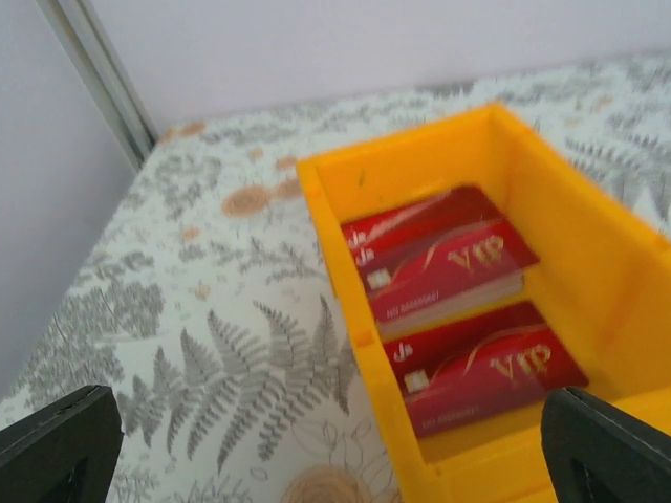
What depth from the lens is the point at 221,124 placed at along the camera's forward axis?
46.8cm

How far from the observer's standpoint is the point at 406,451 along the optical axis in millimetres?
152

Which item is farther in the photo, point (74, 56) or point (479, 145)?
point (74, 56)

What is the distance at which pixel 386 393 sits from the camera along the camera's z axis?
152 millimetres

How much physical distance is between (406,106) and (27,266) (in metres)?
0.347

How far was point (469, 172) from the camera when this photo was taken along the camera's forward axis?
0.871 ft

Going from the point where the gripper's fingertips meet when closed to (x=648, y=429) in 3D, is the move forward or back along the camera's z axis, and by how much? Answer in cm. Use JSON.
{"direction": "back", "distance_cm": 2.3}

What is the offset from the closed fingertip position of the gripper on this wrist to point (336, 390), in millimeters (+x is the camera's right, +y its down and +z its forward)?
(1, 37, 138)

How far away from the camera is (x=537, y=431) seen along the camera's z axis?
0.161m

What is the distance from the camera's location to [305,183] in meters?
0.233

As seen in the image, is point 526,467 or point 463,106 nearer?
point 526,467

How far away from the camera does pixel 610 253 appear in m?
0.186

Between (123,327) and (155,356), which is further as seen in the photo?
(123,327)

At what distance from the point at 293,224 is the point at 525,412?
0.641 feet

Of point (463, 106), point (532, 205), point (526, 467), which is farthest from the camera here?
point (463, 106)

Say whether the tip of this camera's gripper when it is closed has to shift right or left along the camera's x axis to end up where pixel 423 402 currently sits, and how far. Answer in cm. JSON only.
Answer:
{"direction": "right", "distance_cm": 4.2}

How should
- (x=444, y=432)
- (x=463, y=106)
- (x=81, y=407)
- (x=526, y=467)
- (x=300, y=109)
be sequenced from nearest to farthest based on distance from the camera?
(x=81, y=407)
(x=526, y=467)
(x=444, y=432)
(x=463, y=106)
(x=300, y=109)

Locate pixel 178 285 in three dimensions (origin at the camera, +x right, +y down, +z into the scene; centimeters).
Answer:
(-10.8, 2.3, 30.8)

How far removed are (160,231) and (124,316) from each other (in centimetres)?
8.4

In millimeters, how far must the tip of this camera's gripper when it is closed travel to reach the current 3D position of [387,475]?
126

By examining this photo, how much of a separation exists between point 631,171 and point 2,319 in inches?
17.59

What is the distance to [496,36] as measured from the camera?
1.350ft

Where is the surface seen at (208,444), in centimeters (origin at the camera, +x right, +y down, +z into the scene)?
(-6.4, 9.7, 22.4)

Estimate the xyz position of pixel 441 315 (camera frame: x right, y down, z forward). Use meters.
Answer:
(0.056, 0.034, 0.240)

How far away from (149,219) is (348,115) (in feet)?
0.672

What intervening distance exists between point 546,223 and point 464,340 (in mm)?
71

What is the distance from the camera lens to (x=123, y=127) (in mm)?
464
